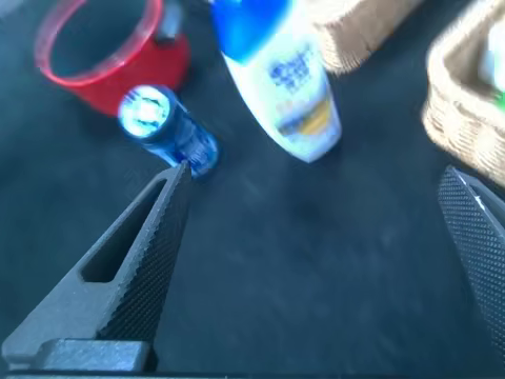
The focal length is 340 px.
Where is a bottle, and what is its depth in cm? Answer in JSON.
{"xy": [265, 37], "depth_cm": 18.5}
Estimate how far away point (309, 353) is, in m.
0.246
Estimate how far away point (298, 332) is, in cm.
25.6
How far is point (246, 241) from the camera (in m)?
0.292
